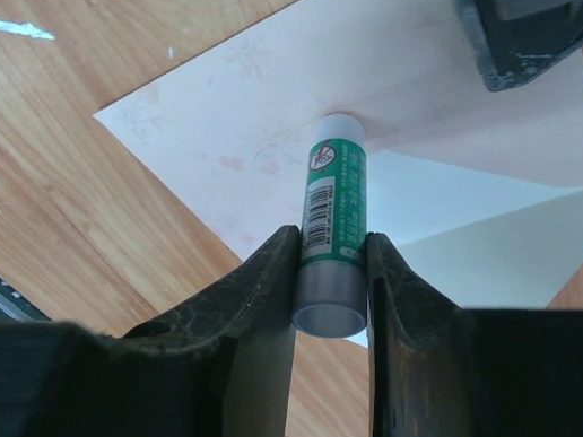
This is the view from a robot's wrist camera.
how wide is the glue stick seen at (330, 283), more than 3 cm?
No.
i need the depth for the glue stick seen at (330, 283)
Around 12.2 cm.
